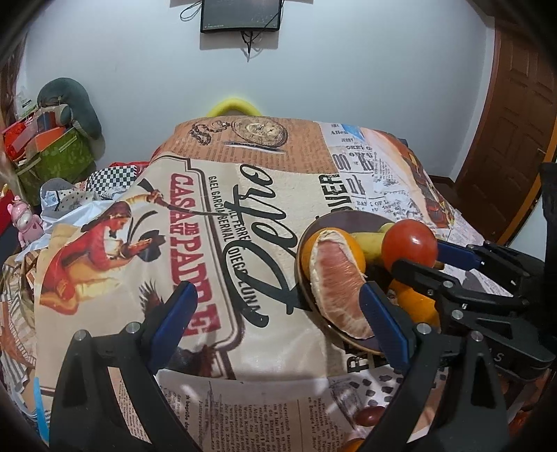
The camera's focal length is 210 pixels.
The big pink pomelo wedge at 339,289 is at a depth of 15.0 centimeters.
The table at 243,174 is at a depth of 35.3 centimeters.
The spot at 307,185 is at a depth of 36.2 centimeters.
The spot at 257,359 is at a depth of 15.2 centimeters.
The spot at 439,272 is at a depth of 10.8 centimeters.
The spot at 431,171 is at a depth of 161.5 centimeters.
